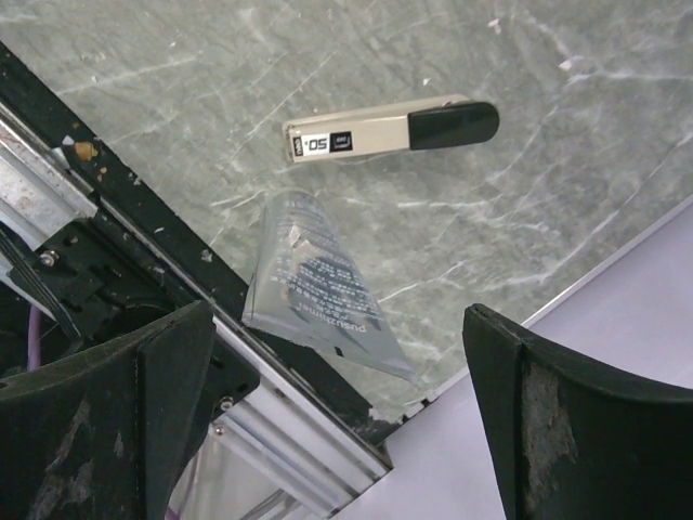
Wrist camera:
Depth of the spot at (233, 187) from the viewer, in centimeters? -> 32.4
How far away does the spot at (618, 237) sit from the point where this was shot, in centimeters? -> 42.8
Say how far the spot at (141, 96) is from the spot at (83, 130). In centimeters, please. -> 5.3
Could you tell me how far apart the spot at (233, 187) and the spot at (145, 452) really are, in centimeters? -> 25.1
Which of the spot at (83, 130) and the spot at (145, 452) is at the front, depth-wise? -> spot at (145, 452)
